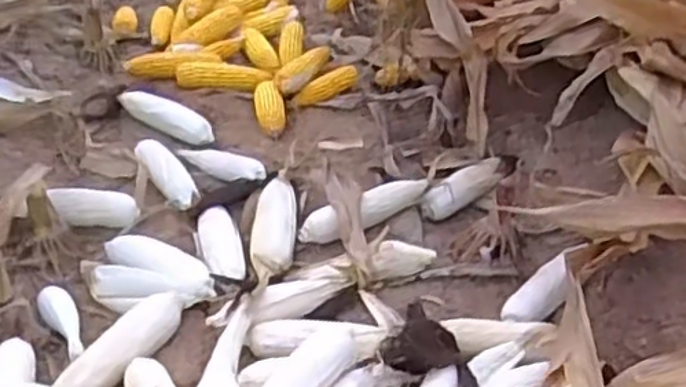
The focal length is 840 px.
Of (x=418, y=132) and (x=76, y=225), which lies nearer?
(x=76, y=225)

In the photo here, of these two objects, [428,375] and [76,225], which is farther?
[76,225]

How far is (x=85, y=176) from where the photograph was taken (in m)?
1.44

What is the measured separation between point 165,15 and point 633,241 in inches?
45.00

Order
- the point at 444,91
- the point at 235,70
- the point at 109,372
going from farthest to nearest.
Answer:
the point at 235,70, the point at 444,91, the point at 109,372

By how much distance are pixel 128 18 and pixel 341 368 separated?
118.8cm

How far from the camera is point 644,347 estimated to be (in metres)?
1.13

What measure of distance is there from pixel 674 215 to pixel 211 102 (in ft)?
3.01

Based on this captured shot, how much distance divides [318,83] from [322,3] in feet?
1.59

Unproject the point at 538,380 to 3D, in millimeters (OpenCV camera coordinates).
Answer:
(237, 227, 1011)

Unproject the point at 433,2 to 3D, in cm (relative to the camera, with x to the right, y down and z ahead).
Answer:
(15.2, -32.0, 140.8)

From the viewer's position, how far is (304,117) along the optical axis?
1.60 meters

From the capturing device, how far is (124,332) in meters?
1.03

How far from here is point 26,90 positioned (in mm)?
1546

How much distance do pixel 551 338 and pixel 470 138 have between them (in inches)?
18.41

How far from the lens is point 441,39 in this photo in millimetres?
1424

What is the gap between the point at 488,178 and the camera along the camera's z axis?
139.0 cm

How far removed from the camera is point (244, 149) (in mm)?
1500

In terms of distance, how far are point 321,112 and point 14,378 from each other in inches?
31.71

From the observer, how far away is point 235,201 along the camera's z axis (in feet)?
4.38

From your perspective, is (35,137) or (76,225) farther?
(35,137)

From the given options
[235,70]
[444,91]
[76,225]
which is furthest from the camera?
[235,70]

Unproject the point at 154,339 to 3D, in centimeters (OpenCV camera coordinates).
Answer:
(-23.4, 18.1, 104.4)
